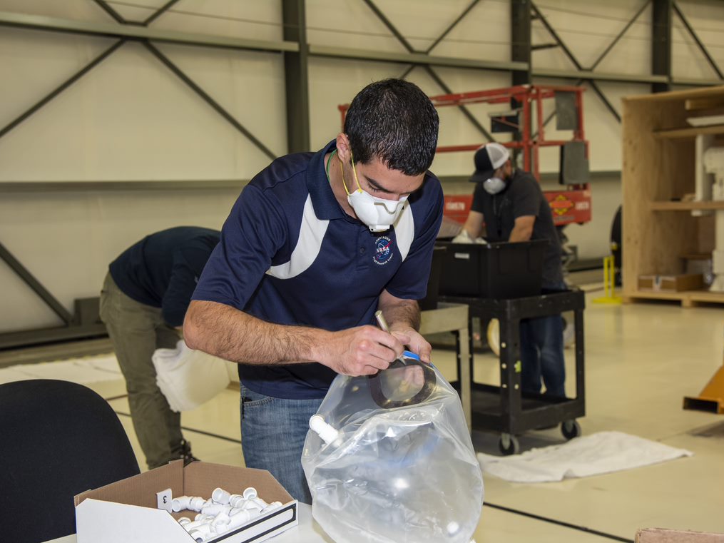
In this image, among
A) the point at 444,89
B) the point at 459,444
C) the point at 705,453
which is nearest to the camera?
the point at 459,444

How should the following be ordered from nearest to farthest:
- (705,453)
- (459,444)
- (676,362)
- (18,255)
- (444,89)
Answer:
(459,444) < (705,453) < (676,362) < (18,255) < (444,89)

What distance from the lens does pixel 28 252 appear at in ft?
25.6

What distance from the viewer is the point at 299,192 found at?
6.25 ft

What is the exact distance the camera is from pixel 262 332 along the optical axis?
1.70 m

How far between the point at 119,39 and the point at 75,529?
7248 millimetres

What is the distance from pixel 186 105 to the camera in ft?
28.8

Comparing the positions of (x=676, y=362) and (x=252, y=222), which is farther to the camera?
(x=676, y=362)

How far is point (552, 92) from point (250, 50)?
10.8 feet

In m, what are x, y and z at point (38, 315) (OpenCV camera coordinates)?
(-3.06, 0.42, 7.93)

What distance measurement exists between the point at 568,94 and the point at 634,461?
539cm

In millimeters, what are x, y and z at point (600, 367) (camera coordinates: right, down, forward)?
(1794, 720, 6386)

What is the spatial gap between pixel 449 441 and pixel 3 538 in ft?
3.03

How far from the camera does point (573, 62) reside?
12.6 meters

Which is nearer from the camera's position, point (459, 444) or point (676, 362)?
point (459, 444)

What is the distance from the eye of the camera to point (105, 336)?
8.34 m

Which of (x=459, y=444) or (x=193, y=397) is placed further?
(x=193, y=397)

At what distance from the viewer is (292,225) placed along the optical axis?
188 cm

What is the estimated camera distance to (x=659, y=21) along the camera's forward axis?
1375 cm

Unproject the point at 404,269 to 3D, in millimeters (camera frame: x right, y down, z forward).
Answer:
(109, -5, 2150)

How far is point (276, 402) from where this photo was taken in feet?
7.11

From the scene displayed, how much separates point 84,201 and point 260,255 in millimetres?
6825

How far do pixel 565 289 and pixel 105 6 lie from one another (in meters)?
5.63
